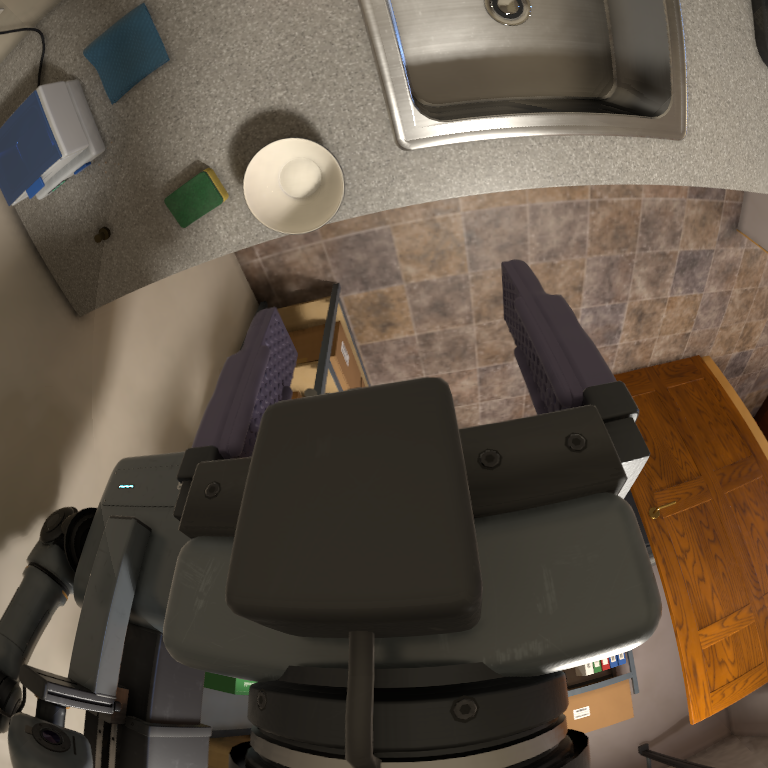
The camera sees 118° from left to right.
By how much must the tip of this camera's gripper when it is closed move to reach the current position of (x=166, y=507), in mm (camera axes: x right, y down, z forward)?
(-297, 198, 269)

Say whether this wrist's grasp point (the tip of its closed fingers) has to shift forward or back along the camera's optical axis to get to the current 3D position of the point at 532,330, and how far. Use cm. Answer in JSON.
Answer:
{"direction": "back", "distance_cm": 4.8}

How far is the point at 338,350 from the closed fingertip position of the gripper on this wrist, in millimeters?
1401

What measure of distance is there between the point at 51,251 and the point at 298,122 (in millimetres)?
607

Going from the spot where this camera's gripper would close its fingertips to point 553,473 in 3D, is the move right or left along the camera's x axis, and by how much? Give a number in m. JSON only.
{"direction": "right", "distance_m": 0.028}

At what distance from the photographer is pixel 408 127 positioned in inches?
18.02

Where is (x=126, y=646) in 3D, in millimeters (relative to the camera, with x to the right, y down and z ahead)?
(-333, 339, 313)

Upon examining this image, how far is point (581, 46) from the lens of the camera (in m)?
0.434

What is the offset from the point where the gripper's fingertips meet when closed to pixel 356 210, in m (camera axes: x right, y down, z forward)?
(-0.048, -0.249, 0.401)

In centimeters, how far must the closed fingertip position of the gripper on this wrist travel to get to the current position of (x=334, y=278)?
156.3

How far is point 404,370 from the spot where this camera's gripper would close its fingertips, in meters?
1.890

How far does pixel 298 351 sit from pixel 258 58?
125.5 cm

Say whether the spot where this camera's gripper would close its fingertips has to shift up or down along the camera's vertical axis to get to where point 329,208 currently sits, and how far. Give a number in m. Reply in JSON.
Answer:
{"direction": "up", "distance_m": 0.232}

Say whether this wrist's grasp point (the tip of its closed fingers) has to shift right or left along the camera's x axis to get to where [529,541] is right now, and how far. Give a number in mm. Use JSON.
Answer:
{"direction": "right", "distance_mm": 21}

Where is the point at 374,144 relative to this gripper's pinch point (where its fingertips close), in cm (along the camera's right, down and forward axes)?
(-1.8, -32.8, 32.4)

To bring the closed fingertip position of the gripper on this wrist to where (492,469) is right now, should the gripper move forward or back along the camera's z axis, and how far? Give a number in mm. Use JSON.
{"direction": "back", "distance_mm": 89}

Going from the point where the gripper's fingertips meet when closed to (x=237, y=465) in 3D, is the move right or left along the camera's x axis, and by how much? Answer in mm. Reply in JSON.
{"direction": "left", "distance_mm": 37}

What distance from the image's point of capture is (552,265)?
61.95 inches

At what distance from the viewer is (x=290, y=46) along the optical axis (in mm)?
361

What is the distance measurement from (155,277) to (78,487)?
0.493 m
